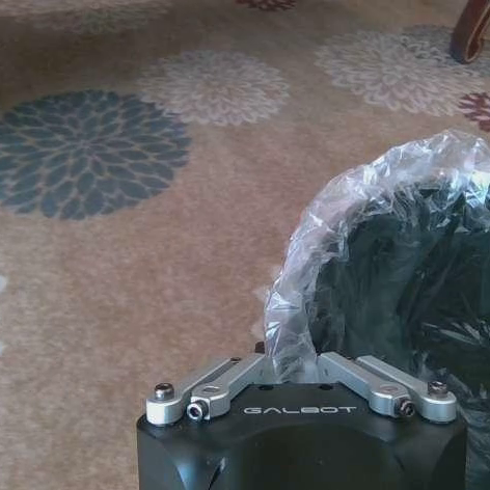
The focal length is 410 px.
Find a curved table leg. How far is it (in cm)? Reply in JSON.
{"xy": [477, 16], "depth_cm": 104.1}
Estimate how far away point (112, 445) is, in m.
0.430
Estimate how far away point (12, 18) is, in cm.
102.2
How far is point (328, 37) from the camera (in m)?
1.151
